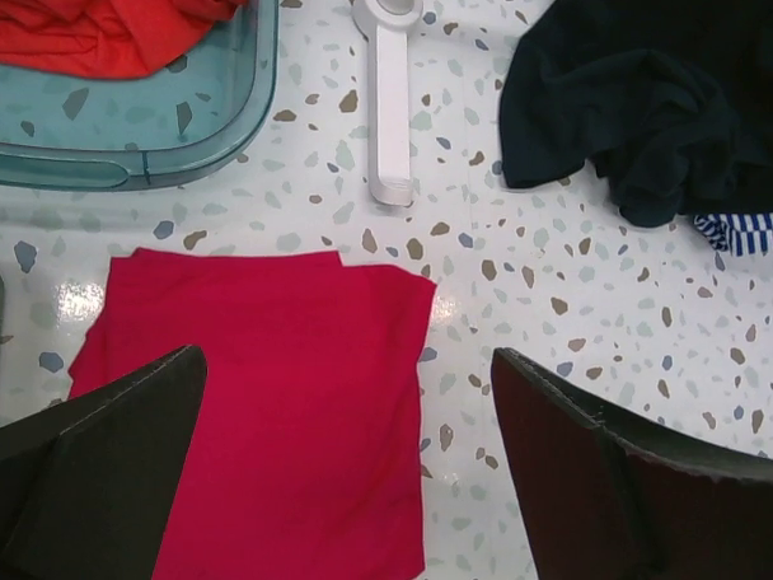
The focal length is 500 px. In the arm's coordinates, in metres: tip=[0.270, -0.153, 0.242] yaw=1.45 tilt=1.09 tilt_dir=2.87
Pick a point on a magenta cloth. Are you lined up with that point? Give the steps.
Magenta cloth: at (299, 490)
Going straight down, the gripper lands at: (270, 377)
Error right in the picture ≈ 0.023 m
Error up in the picture ≈ -0.077 m
Picture right, in the arm's axes = (cos(yaw), sin(yaw)) = (cos(1.45), sin(1.45)) = (0.121, 0.993)
Picture up, in the arm's axes = (-sin(yaw), cos(yaw)) = (-0.993, 0.121)
Move = error right × picture right + error up × picture up = 0.023 × (0.121, 0.993) + (-0.077) × (-0.993, 0.121) = (0.079, 0.014) m
Goal = tip + move = (0.270, -0.153) + (0.079, 0.014) = (0.349, -0.139) m
Length of the move = √(0.079² + 0.014²) = 0.080 m
Lined up (within 0.02 m)? 0.080 ≥ 0.02, so no
